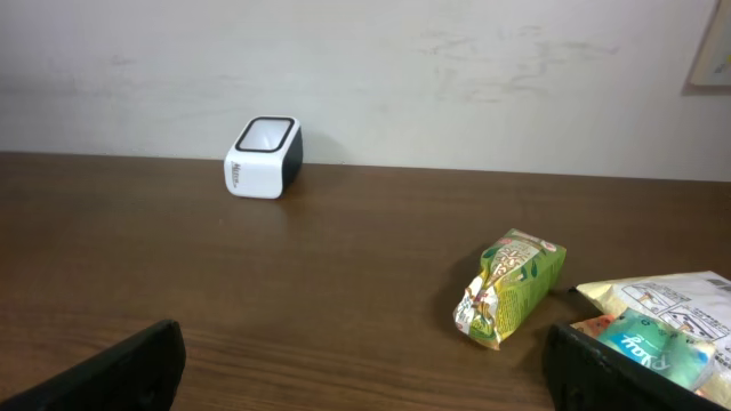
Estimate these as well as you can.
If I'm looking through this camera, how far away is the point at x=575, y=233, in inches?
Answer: 18.0 in
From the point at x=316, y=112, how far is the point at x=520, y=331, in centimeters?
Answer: 45.5 cm
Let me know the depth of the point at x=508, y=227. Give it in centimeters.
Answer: 47.0 cm
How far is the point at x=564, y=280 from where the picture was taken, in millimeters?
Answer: 381 mm
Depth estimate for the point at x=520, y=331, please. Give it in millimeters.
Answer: 321 mm
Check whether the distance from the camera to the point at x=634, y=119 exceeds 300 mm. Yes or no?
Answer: yes
